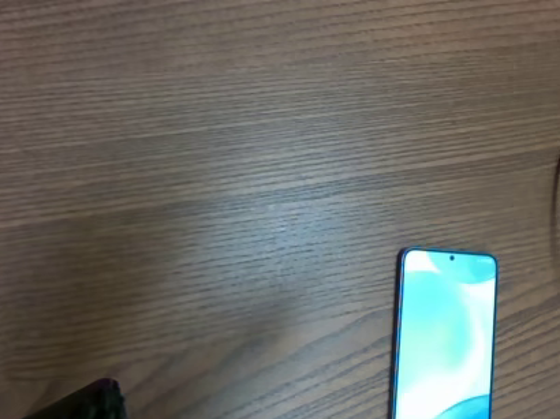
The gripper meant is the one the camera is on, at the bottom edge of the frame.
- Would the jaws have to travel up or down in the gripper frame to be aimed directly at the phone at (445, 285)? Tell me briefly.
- You'd move down.
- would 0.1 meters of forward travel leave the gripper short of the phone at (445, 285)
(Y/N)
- Y
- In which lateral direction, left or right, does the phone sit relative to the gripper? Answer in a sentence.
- The lateral correction needed for the phone is to the right.
